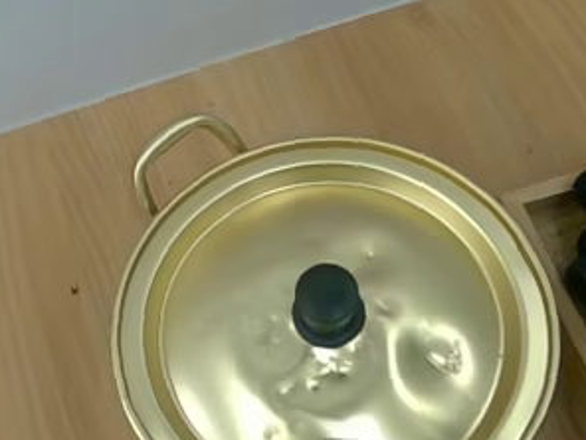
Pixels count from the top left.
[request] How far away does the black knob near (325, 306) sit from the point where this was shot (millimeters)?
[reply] around 277 millimeters
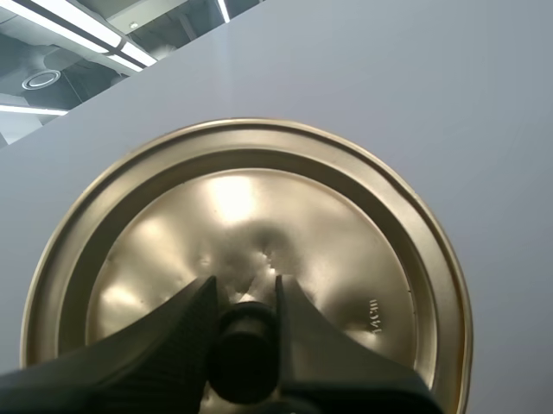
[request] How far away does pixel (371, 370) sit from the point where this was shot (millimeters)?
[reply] around 60 millimeters
